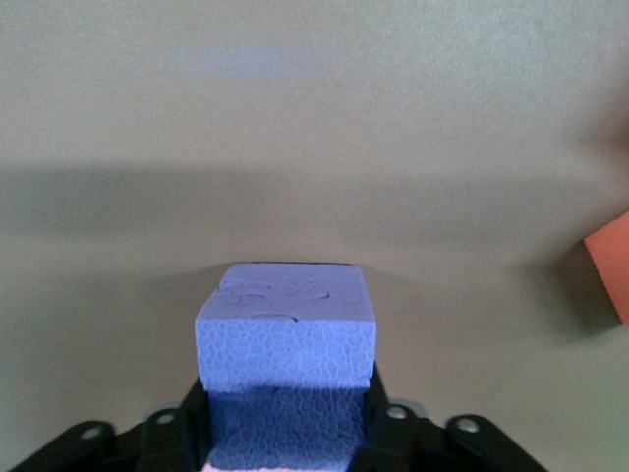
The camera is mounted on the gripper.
Question: The orange block: left or right of the hand? Return JSON.
Answer: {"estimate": "right"}

Question: What distance along the pointing axis separates the jaws from the orange block (centimeters)? Round it. Return JSON.
Answer: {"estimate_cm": 1}

Question: For the orange block, give the up-or-down offset from the gripper's boresight in the wrist image. Use centimeters. Round it. Return JSON. Use signs: + is down.
Answer: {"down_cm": -6}

